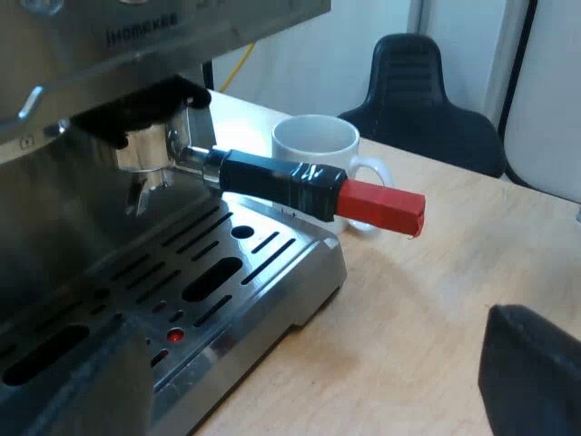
Prompt: When you look at this picture and think about how far things are from the camera, which would you say is nearer, the point at x=150, y=50 or the white mug?
Response: Going with the point at x=150, y=50.

Prompt: What distance separates the point at x=435, y=377 from the camera?
Response: 40.0 centimeters or so.

Prompt: What distance separates the point at x=511, y=23 from the camera?
Response: Its depth is about 122.7 centimeters.

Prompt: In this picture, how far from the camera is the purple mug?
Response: I don't see a purple mug.

